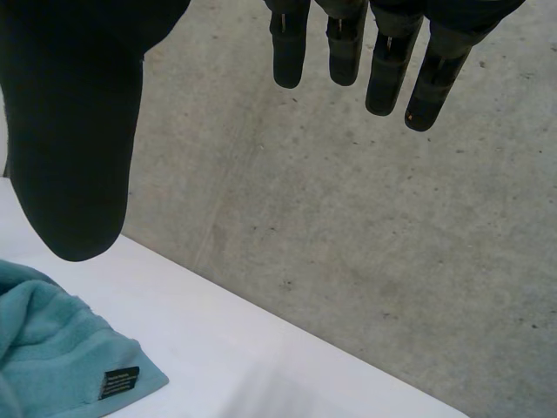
Operator: Let me know whether the spot at pixel <233, 131> is farther from the camera than 10in. (yes/no)
Robot: Yes.
Operator: Is the spot at pixel <300, 160> more distant from the camera than 60in? (yes/no)
Robot: No.
Operator: Distance of the spot at pixel <204, 331> from the lens (inches)? Leave out the unit.
Robot: 22.8
Operator: what is distance of the spot at pixel <452, 303> to the camera
Measure in inches. Leave out the unit.
Robot: 25.1
Operator: Give the depth of the spot at pixel <506, 263> relative to the camera. Measure in inches. Leave out the unit.
Robot: 24.0
Operator: What's the camera depth reading for the spot at pixel <367, 59> (inches)? Leave out the unit.
Robot: 25.1
Operator: Please report the distance between the lens and the spot at pixel <304, 77>. Measure in inches. Leave out the unit.
Robot: 26.5
